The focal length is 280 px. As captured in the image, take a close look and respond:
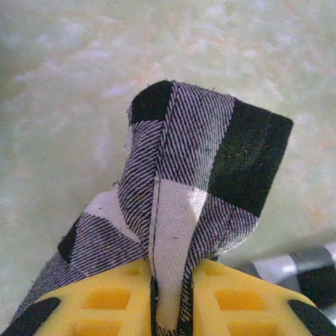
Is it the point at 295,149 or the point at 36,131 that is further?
the point at 295,149

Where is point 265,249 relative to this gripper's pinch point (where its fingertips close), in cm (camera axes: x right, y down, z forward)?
(8.9, 4.6, 15.9)

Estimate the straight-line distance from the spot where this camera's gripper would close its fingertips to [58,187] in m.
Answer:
0.152

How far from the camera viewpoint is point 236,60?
9.90 inches

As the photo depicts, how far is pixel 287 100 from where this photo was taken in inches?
10.31

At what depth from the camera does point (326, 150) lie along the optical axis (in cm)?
27.0

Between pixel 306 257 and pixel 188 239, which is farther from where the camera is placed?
pixel 306 257

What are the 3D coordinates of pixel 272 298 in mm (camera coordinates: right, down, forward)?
(24, 30, 63)

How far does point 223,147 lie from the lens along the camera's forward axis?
0.076 metres

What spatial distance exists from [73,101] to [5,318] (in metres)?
0.175

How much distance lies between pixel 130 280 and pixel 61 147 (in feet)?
0.558

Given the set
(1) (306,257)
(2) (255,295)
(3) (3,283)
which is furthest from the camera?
(1) (306,257)

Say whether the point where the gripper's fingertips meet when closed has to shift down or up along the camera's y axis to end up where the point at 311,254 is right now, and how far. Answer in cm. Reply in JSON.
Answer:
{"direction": "down", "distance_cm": 5.0}

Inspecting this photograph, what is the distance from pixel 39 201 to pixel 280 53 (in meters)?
0.253

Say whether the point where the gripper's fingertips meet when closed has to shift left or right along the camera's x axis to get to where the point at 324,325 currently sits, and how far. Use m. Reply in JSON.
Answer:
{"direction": "right", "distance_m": 0.029}

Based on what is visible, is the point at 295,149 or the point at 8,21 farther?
the point at 295,149

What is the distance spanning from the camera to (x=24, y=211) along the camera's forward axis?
212 mm

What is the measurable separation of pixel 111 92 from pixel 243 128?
17.1 cm

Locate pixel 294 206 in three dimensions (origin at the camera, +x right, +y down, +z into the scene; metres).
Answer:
(0.121, 0.037, 0.261)

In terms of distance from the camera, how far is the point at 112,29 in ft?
0.749

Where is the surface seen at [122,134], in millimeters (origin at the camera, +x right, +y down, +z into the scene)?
(-38, -28, 229)

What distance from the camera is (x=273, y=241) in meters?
0.256

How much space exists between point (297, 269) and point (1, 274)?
0.809 ft

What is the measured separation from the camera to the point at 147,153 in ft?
0.242

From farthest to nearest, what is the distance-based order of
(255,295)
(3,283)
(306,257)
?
(306,257), (3,283), (255,295)

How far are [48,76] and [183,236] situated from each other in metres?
0.197

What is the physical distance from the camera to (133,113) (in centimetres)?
8.0
